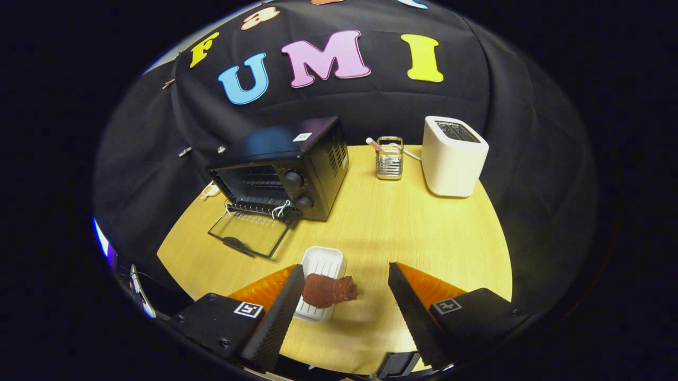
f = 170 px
am i right that the black boxy toaster oven @ (286, 169) is further from camera than pixel (366, 223)
=> no
How far is the white rounded pop-up toaster @ (455, 156) from me, looking through this camera? Roughly is fine.
=> ~0.29 m
What's the depth of the small white ribbed plastic tray @ (322, 264) in this frame? Roughly is fine.
=> ~0.29 m
Please report the distance between the lens and the light wooden table @ (402, 227). Roughly is fine.
=> ~0.35 m
What's the distance from my viewpoint to pixel (371, 252)? Roughly is fine.
=> ~0.32 m
Which is closer to where the photo was taken from, pixel (441, 184) or pixel (355, 162)?
=> pixel (441, 184)
